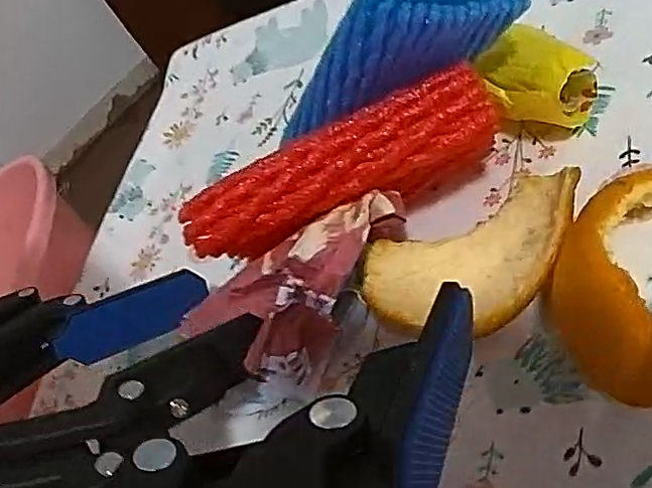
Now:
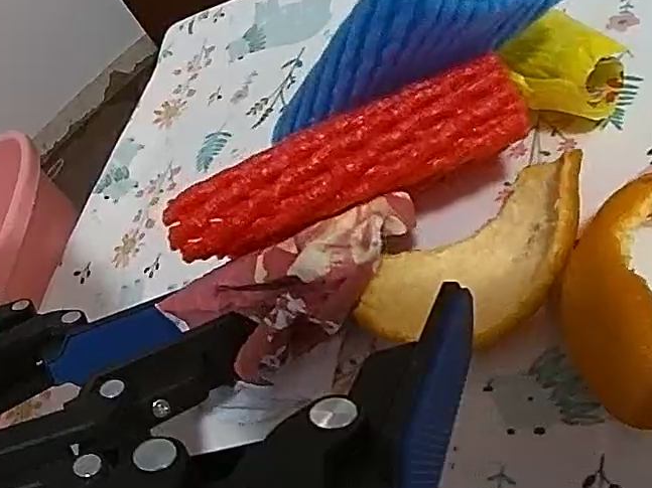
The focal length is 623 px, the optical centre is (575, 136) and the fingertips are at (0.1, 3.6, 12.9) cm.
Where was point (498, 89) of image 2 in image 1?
[468, 89]
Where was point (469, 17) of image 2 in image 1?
[437, 27]
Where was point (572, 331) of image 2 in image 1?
[560, 319]
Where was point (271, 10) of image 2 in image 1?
[272, 34]
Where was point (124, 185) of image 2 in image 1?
[138, 204]
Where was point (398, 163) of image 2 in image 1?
[383, 159]
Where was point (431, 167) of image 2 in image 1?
[412, 162]
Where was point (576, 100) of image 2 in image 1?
[553, 109]
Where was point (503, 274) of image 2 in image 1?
[497, 269]
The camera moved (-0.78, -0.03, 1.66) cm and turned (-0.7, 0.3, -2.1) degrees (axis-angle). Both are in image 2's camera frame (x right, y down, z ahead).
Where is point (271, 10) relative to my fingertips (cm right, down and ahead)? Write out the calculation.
In image 1: (272, 34)
Lens distortion: too large to triangulate
Estimated depth ≈ 28.8 cm
Right of the camera ≈ -15.6 cm
Down from the camera ≈ -6.5 cm
From the fingertips = (right, down, depth) - fingertips = (-15.6, -6.5, 28.8) - (0.1, 3.6, 12.9) = (-15.7, -10.1, 15.9) cm
Would the fingertips close on that exact spot? no
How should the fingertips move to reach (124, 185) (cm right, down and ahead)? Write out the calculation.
In image 1: (138, 204)
Lens distortion: too large to triangulate
Estimated depth ≈ 24.0 cm
Right of the camera ≈ -21.6 cm
Down from the camera ≈ 2.4 cm
From the fingertips = (right, down, depth) - fingertips = (-21.6, 2.4, 24.0) - (0.1, 3.6, 12.9) = (-21.7, -1.2, 11.1) cm
Would the fingertips close on that exact spot? no
